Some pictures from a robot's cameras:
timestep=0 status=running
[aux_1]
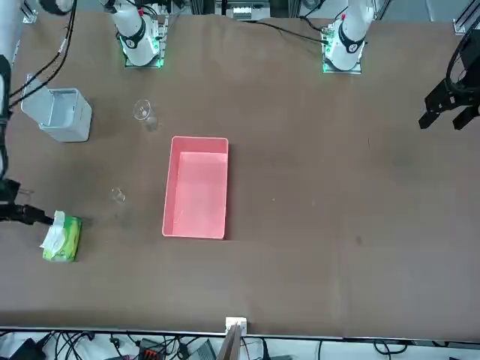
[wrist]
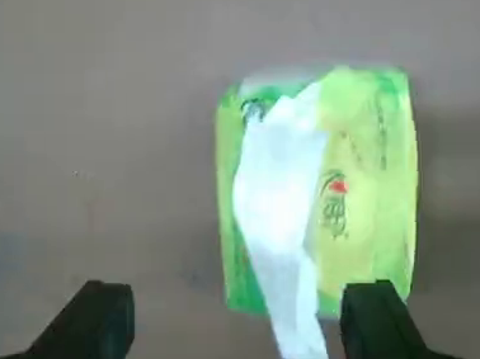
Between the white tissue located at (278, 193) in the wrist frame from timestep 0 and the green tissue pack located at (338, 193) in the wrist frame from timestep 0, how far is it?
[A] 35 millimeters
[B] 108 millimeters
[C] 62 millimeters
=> [A]
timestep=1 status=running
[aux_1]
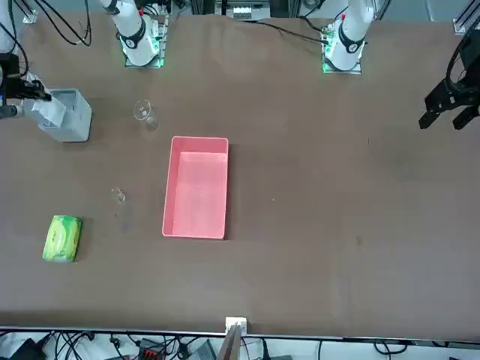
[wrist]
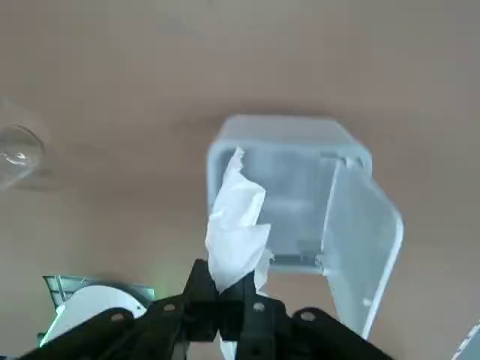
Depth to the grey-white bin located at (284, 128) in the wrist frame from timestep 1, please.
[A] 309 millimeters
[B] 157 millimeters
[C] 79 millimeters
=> [A]
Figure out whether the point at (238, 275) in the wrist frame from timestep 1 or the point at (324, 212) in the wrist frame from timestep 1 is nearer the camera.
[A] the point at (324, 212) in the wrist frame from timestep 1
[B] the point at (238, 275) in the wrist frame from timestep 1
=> [B]
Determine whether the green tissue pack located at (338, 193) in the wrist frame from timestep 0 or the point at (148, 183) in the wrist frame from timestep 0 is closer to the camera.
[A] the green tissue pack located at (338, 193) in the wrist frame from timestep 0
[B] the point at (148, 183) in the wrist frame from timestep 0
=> [A]
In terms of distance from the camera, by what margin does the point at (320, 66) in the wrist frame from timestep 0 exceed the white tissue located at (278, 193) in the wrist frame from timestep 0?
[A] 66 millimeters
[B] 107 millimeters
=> [A]
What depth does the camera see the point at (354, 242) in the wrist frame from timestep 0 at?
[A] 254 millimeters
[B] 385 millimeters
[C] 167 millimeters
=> [A]
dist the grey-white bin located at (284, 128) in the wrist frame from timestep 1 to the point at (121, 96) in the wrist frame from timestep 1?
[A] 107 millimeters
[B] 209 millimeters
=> [B]
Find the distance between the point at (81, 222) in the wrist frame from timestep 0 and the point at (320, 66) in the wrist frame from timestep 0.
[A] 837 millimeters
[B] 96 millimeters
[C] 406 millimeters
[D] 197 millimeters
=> [D]
